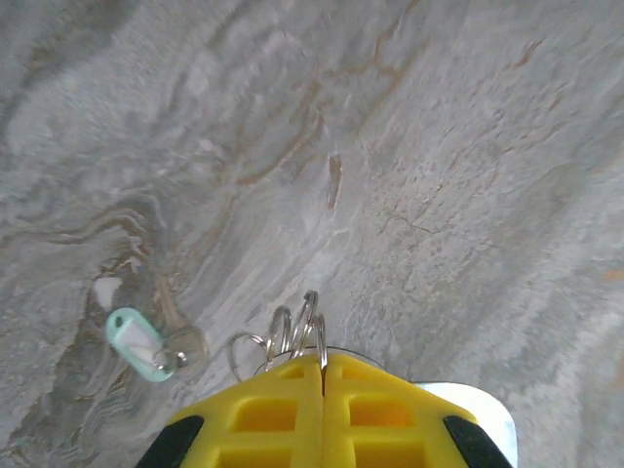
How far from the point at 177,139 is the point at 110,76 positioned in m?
0.06

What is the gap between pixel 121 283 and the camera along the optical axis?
0.708 ft

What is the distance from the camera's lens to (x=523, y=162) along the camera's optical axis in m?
0.15

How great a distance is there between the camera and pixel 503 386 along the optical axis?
0.498 ft

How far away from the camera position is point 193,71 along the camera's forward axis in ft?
0.65

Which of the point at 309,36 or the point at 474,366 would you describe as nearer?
the point at 474,366

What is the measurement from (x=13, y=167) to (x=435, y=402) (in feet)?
0.95

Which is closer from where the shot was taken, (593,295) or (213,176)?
(593,295)

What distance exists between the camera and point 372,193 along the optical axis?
16.8cm

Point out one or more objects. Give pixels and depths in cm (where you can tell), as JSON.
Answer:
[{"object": "key", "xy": [182, 339], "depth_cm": 20.1}, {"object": "keyring", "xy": [297, 327]}, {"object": "mint-green tag", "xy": [136, 343], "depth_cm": 20.7}]

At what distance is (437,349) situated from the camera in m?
0.16

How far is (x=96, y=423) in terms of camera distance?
0.22 metres

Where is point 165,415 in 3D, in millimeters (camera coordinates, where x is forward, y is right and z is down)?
(207, -83, 99)

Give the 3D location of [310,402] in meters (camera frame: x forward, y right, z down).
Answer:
(0.068, -0.001, 0.030)

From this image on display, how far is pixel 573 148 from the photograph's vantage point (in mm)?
142

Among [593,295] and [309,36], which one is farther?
[309,36]

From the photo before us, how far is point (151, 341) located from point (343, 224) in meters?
0.12

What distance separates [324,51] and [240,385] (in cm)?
15.2
